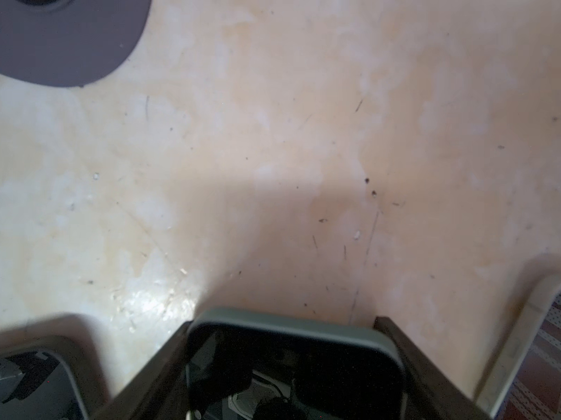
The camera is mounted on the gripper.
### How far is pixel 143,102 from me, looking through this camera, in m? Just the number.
0.091

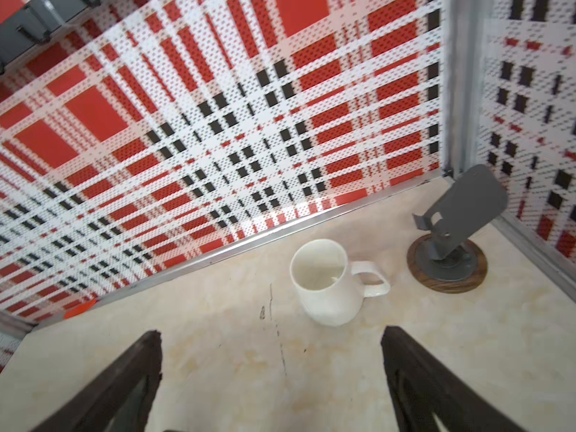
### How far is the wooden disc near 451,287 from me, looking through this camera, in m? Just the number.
0.335

